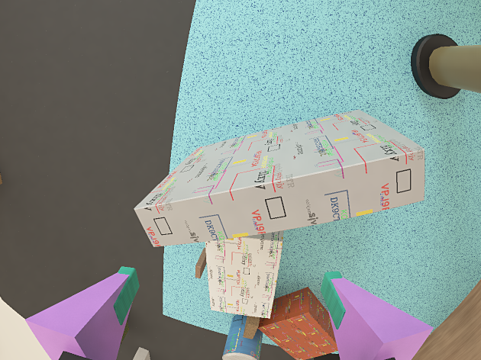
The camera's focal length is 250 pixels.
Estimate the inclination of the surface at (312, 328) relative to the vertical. 90°.
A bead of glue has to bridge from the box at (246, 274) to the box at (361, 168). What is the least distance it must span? 59 millimeters.
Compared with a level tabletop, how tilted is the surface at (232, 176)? 90°.
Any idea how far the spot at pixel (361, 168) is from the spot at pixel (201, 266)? 322 millimeters.
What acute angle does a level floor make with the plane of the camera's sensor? 26°.
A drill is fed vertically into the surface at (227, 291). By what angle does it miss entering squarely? 0°.
